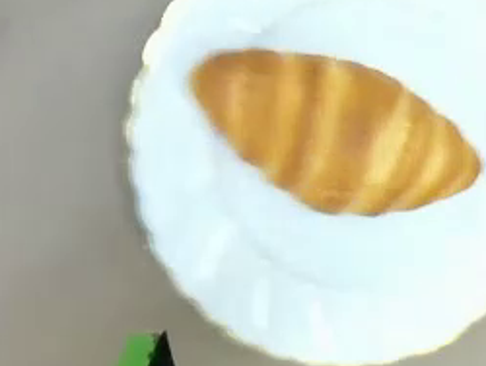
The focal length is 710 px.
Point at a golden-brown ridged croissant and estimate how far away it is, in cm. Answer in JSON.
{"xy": [335, 133], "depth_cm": 30.6}
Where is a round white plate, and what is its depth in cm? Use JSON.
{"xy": [477, 240], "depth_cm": 36.2}
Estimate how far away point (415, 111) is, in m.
0.317
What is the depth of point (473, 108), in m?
0.356
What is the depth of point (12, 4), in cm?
30.4
